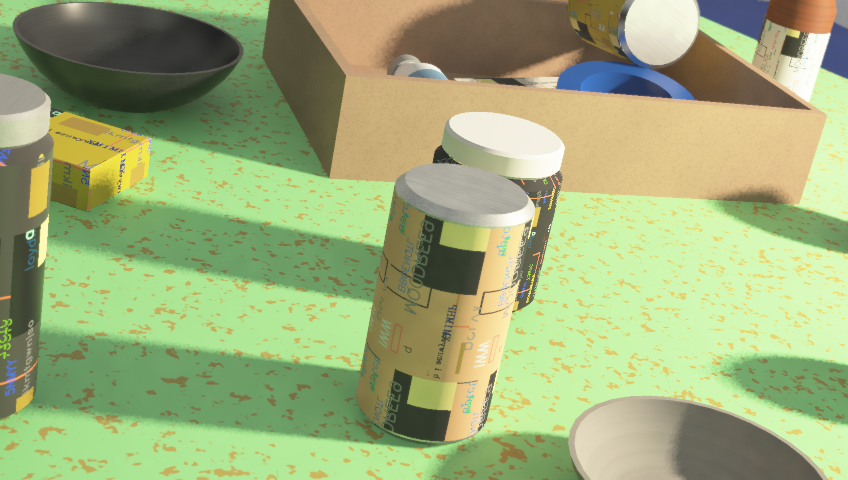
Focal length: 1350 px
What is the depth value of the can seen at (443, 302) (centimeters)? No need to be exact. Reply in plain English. 61 centimeters, roughly.
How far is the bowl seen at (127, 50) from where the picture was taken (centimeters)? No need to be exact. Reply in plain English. The depth is 105 centimeters.
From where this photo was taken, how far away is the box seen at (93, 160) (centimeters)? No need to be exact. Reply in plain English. Around 81 centimeters.
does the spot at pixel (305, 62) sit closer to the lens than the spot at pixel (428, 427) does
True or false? false
